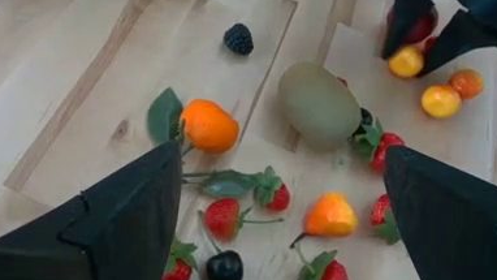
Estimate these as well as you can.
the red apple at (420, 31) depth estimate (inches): 15.2
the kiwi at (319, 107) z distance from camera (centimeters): 31.7
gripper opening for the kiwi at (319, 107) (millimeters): 71
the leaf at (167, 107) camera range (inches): 12.6
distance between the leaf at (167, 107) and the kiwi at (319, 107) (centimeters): 11.5
